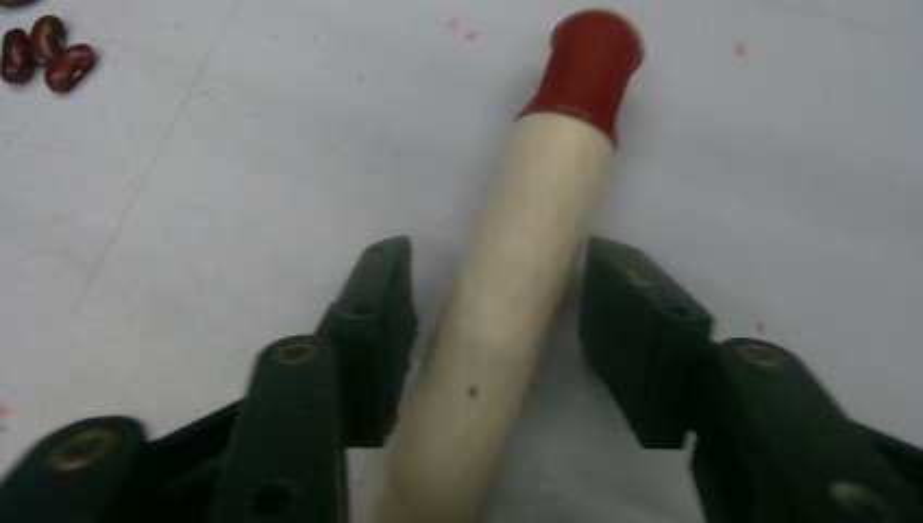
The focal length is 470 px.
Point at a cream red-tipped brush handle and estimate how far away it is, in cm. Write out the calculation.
Position in the image: (523, 271)
Edges: (467, 258), (562, 294)
Span in pixels = sqrt((562 - 467)^2 + (294 - 258)^2) = 102 px
Physical span: about 1.9 cm
Depth = focal length * physical span / span in pixels = 470 * 1.9 / 102 = 8.8 cm
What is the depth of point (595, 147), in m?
0.099
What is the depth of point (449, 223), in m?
0.116
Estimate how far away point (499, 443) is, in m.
0.088
